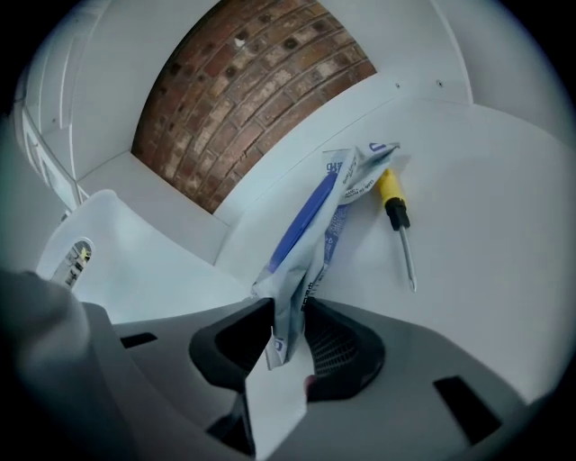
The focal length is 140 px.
Query: Determine the distance from the spot at (191, 165) to the blue-and-white plastic packet @ (310, 216).
(A) 6.5 cm
(B) 27.0 cm
(C) 13.2 cm
(D) 55.1 cm
Result: (D)
Query: Taking the blue-and-white plastic packet @ (310, 216) as the closer one, how much farther is the spot at (233, 231)?
(A) 54.6 cm
(B) 11.2 cm
(C) 19.0 cm
(D) 32.2 cm
Result: (D)
Query: the depth at the spot at (392, 267)?
(A) 8.5 cm
(B) 15.5 cm
(C) 28.1 cm
(D) 4.7 cm
Result: (A)
Query: Camera-to-yellow-handled screwdriver @ (397, 221) range?
(A) 9.1 cm
(B) 15.8 cm
(C) 27.5 cm
Result: (A)
